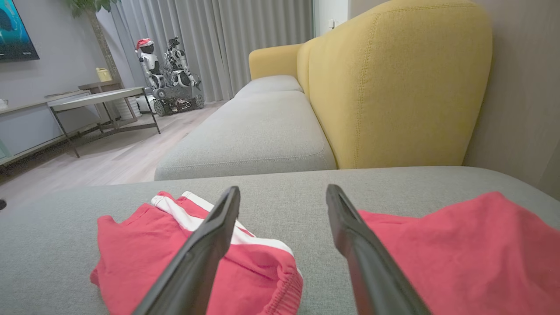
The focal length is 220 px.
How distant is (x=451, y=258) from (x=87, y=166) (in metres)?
2.204

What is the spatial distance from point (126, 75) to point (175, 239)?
4.037m

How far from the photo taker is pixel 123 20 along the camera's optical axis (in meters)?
3.069

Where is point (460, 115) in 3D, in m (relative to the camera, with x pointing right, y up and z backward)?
(0.408, 0.134, -0.476)

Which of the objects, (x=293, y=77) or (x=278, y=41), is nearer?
(x=293, y=77)

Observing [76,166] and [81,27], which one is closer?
[76,166]

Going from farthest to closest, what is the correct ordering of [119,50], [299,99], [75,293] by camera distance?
[119,50] → [299,99] → [75,293]

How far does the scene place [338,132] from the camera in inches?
24.48

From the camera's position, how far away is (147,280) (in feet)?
0.665

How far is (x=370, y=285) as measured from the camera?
0.204 feet

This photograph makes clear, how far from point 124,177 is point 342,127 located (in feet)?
4.749

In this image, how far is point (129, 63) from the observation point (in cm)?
327.1

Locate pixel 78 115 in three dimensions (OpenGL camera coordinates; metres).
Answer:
(-2.065, 0.608, -2.135)

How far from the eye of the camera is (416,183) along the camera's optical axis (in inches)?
14.41

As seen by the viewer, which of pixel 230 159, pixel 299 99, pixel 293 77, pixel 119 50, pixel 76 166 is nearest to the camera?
pixel 230 159

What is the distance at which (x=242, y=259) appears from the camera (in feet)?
0.635

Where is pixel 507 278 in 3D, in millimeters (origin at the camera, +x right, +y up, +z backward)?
(171, -78, -154)

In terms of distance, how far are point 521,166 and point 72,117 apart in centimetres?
309.9

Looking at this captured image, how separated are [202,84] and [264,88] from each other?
220.7cm

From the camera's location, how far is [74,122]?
2.094m

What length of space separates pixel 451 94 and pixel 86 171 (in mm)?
2123

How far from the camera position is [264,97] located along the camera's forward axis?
50.10 inches

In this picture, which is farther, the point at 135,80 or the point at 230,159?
the point at 135,80
